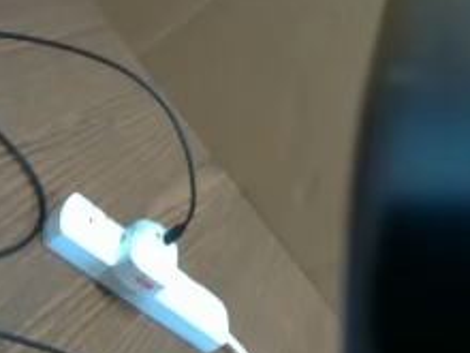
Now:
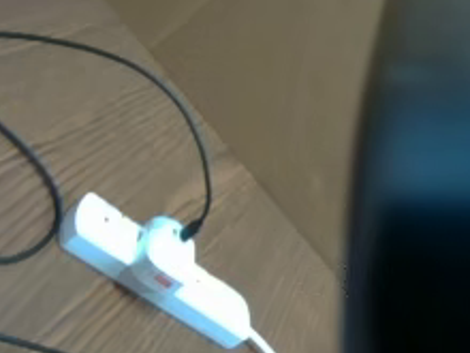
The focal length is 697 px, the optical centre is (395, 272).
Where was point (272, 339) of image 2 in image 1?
[249, 345]
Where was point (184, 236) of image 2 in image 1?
[167, 240]
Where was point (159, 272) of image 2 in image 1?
[141, 274]
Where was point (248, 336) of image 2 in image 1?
[226, 342]
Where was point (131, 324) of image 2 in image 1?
[111, 324]
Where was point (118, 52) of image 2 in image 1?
[107, 56]
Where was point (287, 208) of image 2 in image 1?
[268, 217]
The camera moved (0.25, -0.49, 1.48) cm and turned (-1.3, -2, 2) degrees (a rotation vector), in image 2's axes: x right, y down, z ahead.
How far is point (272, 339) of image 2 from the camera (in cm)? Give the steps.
Match in image 1: (249, 345)
Lens distortion: small
Without the rotation = (249, 345) rotated by (1.3, 2, -2) degrees = (277, 333)
Shift in y = 333 - 339 = -6 px, too small to triangulate
Depth ≈ 78.6 cm
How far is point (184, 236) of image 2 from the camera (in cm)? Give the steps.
Match in image 1: (167, 240)
Lens distortion: small
Without the rotation = (167, 240) rotated by (1.3, 2, -2) degrees = (192, 232)
Shift in x = 192 - 184 = 8 px, too small to triangulate
Depth ≈ 63.9 cm
